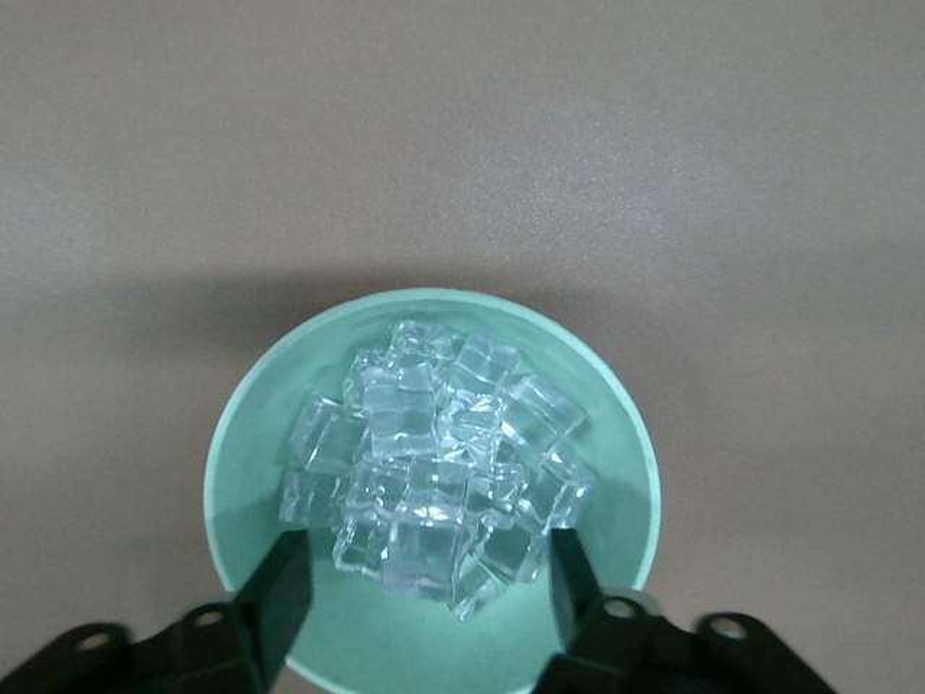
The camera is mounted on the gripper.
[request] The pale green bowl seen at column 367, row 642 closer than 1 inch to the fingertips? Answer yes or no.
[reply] no
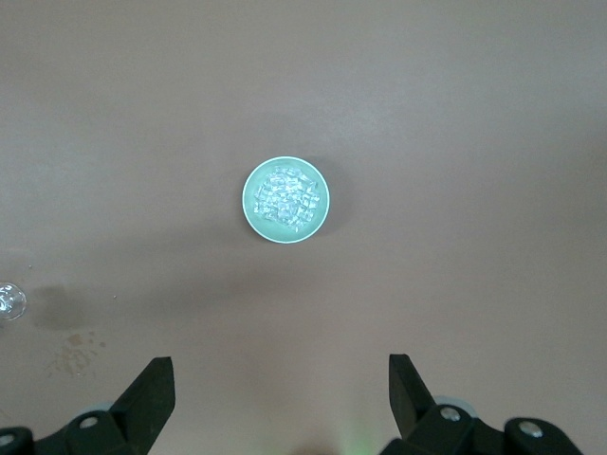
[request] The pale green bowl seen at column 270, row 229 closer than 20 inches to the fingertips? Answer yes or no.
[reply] yes
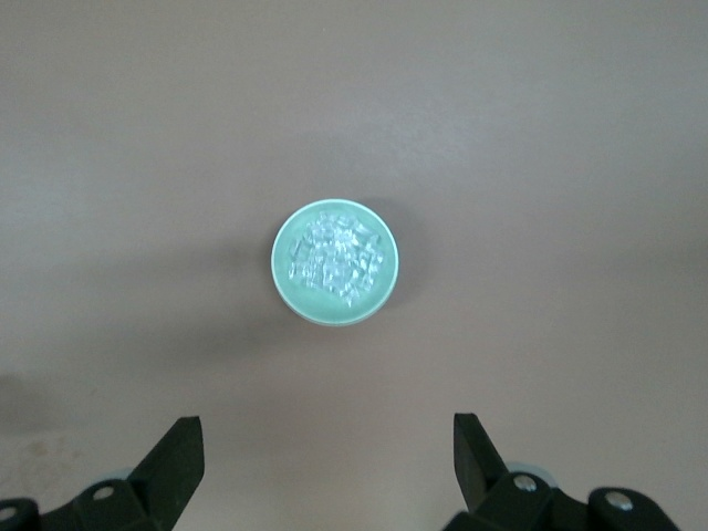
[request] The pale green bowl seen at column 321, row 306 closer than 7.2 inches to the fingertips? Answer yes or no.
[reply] no
